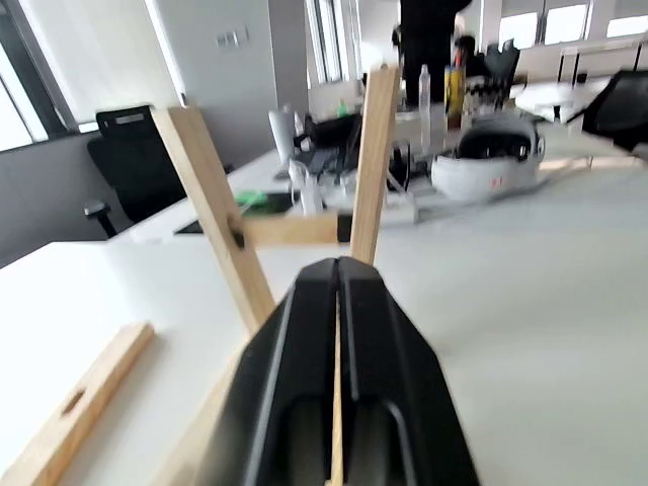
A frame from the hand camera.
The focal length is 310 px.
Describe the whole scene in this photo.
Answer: A black gripper points forward over a white table in a bright office, with a partly built light wood frame in front of it and a loose wooden piece lying to the left. Farther back on the table are a white helmet-like object, a clear bottle and assorted clutter. Black office chairs and windows are visible in the background.
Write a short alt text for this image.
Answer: A black robot gripper faces a partly assembled wooden frame on a white table in an office.
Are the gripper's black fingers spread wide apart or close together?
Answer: The black fingers are close together, with only a thin gap between them at most.
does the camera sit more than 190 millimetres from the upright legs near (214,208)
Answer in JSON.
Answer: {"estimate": true}
